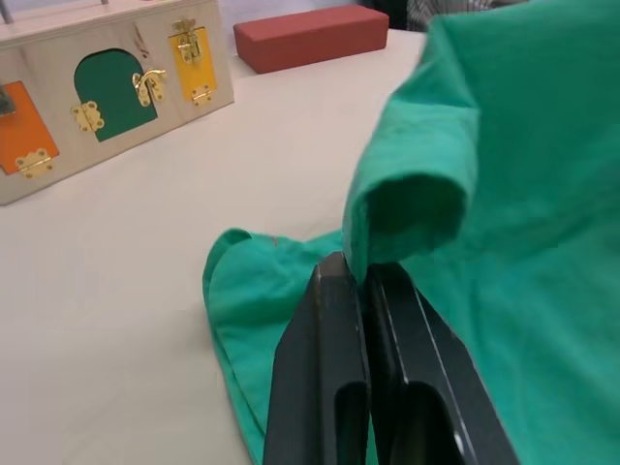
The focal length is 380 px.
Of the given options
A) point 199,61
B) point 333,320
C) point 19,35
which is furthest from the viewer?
point 199,61

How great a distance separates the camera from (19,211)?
310 millimetres

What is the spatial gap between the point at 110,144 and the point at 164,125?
5.8 cm

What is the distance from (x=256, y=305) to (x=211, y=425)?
0.187 ft

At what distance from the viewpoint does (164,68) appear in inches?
14.43

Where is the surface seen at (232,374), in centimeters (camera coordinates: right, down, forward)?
(-3.7, 6.8, 18.3)

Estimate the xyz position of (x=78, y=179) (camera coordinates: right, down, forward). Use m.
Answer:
(-0.210, -0.047, 0.343)

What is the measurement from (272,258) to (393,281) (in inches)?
5.22

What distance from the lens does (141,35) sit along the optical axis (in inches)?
13.21

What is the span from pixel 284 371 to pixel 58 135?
352 millimetres

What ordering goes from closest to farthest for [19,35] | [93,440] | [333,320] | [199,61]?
[333,320], [93,440], [19,35], [199,61]

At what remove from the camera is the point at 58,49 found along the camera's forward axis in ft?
0.964

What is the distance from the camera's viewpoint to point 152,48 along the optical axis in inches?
13.72

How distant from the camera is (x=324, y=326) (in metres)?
0.064

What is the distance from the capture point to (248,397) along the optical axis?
175 millimetres

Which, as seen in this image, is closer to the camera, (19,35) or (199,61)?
(19,35)

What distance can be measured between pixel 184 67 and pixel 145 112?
0.199 ft

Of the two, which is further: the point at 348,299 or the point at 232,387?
the point at 232,387

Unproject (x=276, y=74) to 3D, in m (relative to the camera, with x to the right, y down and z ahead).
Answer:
(-0.048, -0.224, 0.540)

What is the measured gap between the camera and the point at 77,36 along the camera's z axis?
30.0 centimetres

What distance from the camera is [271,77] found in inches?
20.65

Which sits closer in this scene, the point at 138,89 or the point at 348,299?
the point at 348,299
